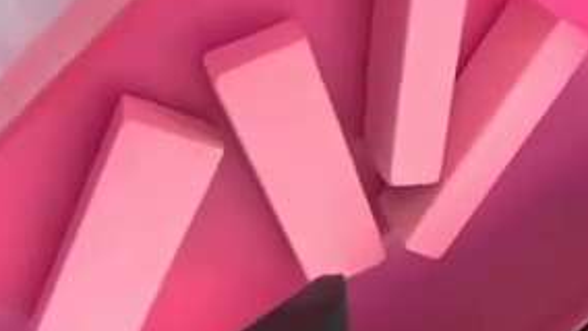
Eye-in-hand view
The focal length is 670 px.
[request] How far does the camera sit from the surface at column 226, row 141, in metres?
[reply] 0.187 m.
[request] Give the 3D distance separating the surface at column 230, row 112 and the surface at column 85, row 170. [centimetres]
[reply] 4.4 cm.
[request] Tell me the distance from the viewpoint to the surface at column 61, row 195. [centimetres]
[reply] 18.6 cm.
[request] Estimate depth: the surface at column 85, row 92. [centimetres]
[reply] 17.3 cm.
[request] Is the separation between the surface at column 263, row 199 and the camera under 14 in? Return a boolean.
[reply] True
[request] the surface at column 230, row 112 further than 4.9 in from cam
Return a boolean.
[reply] True
